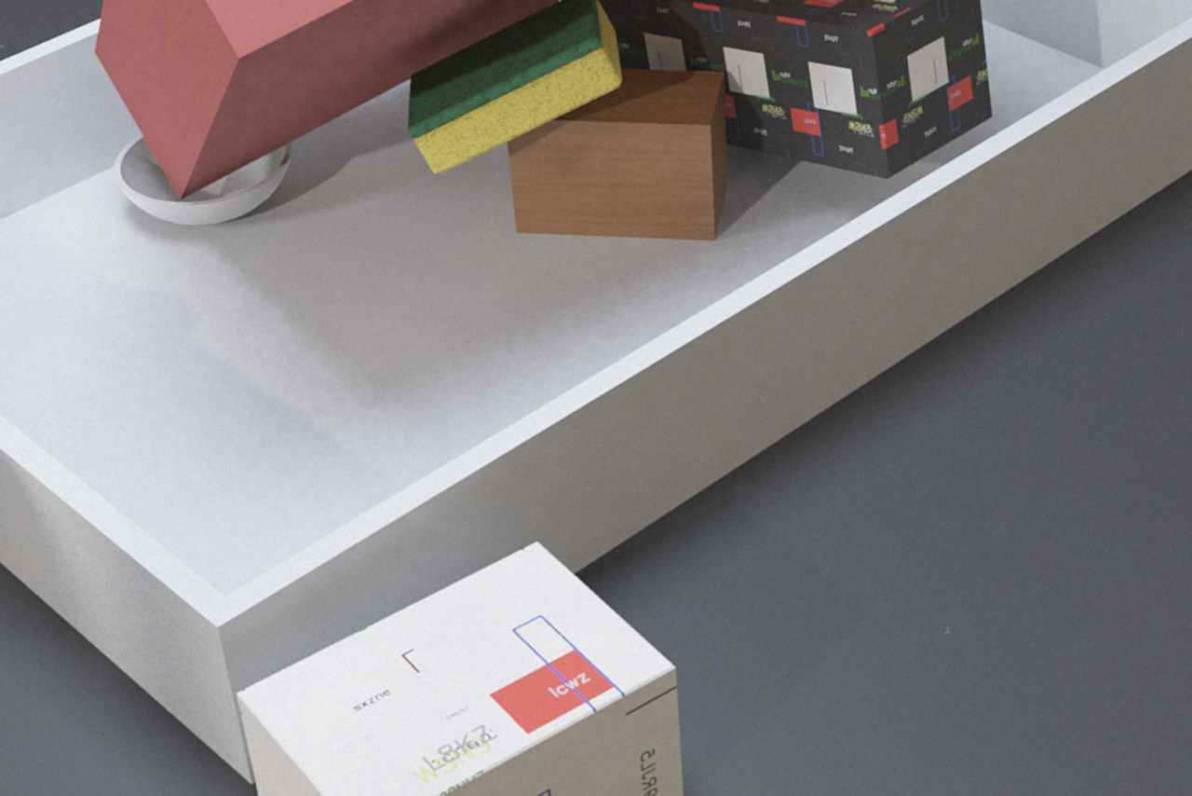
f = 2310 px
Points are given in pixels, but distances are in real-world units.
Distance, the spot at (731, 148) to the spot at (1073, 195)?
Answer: roughly 179 millimetres
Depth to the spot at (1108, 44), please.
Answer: roughly 1153 millimetres
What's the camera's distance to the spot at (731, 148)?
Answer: roughly 1125 millimetres
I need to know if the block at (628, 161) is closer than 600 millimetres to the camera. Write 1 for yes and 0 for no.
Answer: 0
